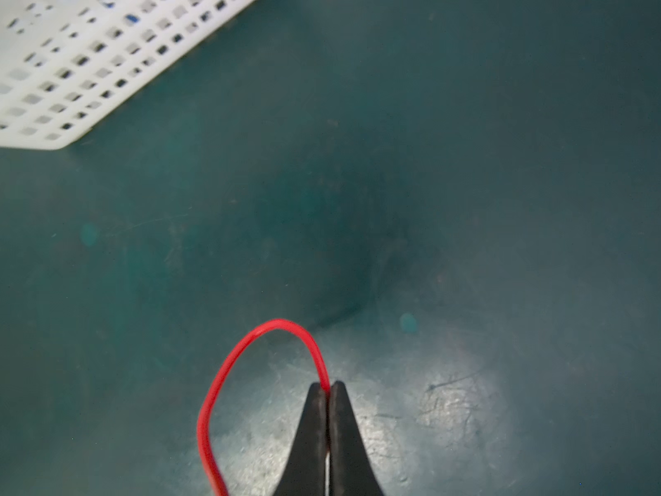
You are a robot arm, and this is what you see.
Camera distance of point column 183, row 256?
0.175 meters
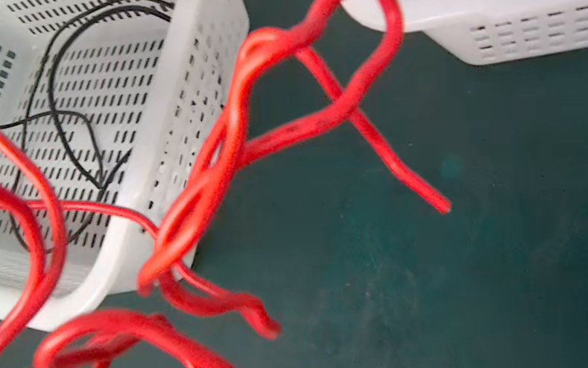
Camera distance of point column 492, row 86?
0.282 meters
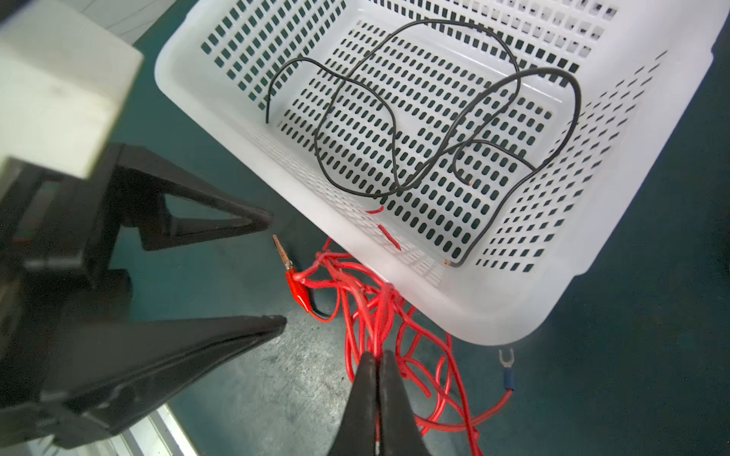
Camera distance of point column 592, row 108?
0.211 meters
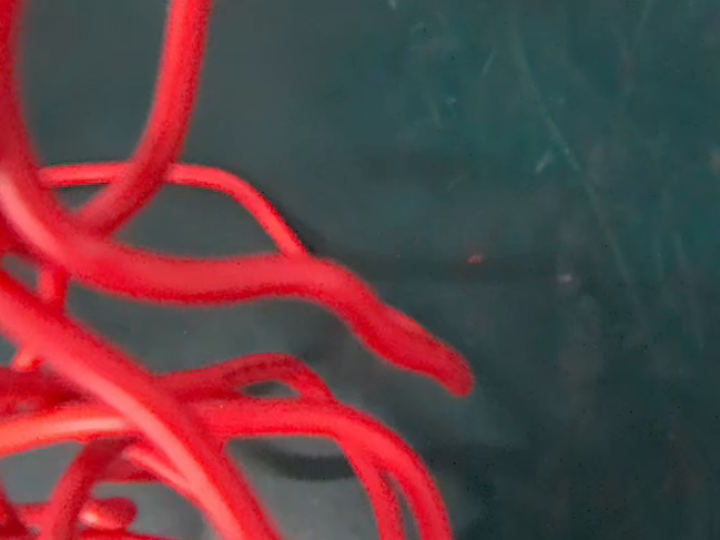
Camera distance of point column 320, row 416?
0.090 meters
